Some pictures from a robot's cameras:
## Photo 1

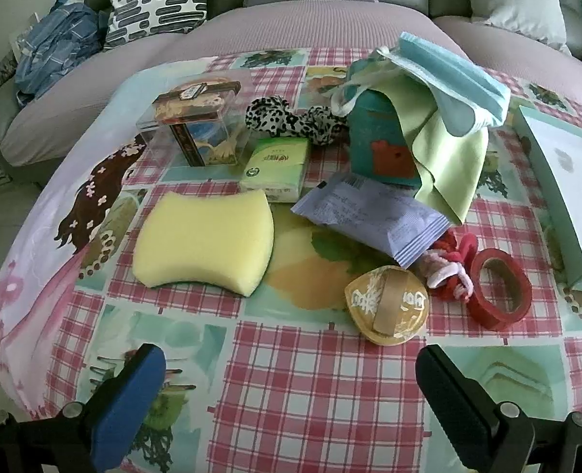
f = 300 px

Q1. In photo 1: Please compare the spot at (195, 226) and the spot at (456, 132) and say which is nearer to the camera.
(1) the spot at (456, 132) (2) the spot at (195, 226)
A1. (1)

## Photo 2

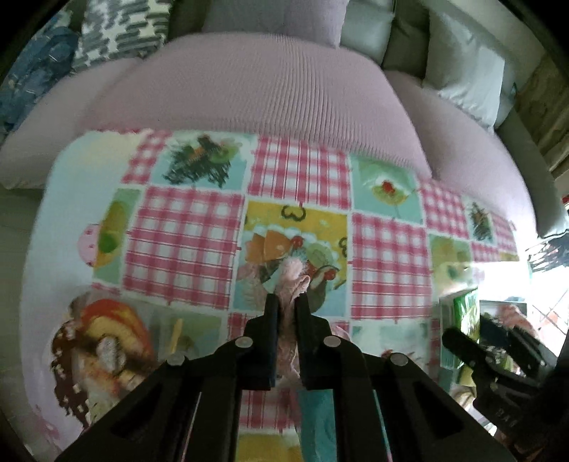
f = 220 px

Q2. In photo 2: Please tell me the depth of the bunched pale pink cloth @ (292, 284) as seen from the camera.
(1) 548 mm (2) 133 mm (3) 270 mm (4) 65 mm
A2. (2)

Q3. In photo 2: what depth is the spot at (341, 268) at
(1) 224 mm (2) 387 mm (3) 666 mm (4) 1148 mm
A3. (1)

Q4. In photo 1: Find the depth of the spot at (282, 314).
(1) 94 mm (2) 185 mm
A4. (2)

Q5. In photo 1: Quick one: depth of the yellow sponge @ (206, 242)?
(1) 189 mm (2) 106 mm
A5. (1)

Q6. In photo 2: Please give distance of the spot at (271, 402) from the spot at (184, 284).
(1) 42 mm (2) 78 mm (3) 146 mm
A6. (3)

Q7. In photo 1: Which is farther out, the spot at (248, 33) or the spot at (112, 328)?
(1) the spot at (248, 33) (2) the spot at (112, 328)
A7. (1)

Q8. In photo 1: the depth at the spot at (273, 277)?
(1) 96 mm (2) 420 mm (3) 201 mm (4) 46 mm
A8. (3)

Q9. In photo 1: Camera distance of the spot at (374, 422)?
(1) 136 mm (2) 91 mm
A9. (1)

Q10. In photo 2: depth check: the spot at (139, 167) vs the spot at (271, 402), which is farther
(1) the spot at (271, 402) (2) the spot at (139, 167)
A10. (2)

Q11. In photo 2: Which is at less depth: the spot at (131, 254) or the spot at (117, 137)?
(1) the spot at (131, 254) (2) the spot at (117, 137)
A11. (1)

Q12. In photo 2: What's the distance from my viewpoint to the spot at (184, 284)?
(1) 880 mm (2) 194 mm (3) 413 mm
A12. (2)

